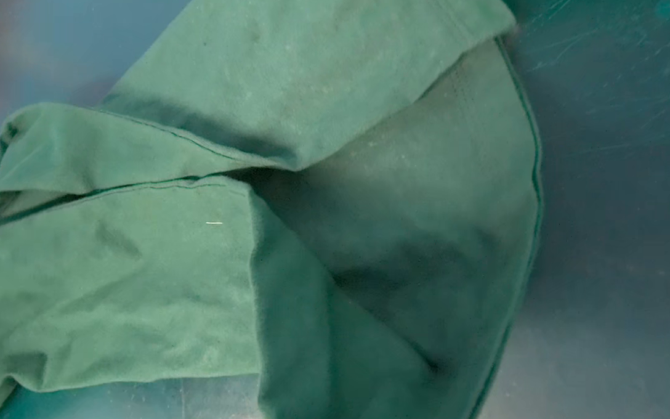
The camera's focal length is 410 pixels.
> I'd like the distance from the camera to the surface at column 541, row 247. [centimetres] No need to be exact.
17 centimetres, roughly.
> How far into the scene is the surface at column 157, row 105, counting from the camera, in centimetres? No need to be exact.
Maybe 26 centimetres.
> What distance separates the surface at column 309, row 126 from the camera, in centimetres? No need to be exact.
22 centimetres.
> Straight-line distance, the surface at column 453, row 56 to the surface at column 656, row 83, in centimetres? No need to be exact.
Roughly 8 centimetres in a straight line.
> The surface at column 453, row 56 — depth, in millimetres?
Close to 194 millimetres.
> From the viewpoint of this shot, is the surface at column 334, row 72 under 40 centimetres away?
yep
